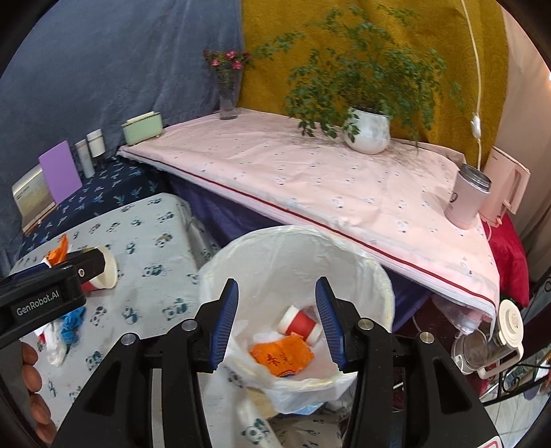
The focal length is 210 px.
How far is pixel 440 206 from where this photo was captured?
1.290 feet

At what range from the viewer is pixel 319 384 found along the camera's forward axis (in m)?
0.167

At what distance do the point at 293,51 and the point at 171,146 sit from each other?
0.677 meters

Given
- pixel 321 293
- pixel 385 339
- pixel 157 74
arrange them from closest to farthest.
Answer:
pixel 385 339 → pixel 321 293 → pixel 157 74

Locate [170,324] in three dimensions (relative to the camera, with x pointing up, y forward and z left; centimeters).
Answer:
(-11.5, 22.4, 13.2)

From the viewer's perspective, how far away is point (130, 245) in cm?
33.0

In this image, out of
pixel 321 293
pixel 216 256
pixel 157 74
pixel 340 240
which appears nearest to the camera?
pixel 321 293

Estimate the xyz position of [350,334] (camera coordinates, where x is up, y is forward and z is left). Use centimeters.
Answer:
(-4.0, 7.2, -2.8)

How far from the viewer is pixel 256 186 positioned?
400 mm

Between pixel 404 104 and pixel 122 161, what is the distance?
115.4 cm

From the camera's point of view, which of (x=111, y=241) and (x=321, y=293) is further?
(x=111, y=241)

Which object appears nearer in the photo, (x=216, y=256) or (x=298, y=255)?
(x=216, y=256)

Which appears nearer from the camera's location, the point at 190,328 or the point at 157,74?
the point at 190,328

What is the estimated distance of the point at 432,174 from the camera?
527 mm

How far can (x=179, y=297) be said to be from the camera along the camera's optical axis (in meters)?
0.258

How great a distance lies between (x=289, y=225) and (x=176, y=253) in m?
0.198

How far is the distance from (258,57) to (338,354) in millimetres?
1188

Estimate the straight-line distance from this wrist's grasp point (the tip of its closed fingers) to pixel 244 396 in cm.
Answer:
15.1

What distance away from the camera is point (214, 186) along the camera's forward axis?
0.443m

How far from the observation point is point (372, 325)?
0.072m

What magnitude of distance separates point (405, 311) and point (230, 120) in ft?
3.625

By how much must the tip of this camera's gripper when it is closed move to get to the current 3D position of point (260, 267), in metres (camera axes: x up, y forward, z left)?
(-0.026, 0.240, 0.031)

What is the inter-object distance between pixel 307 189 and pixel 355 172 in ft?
0.556

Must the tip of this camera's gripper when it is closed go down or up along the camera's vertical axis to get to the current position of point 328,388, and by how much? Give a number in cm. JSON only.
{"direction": "down", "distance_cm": 12.6}

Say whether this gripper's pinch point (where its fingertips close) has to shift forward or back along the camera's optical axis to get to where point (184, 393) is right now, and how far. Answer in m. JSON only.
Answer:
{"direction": "back", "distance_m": 0.086}

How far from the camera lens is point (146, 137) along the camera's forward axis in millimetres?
765

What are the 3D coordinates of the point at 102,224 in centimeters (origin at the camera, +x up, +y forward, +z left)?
(1.7, 37.7, 41.2)
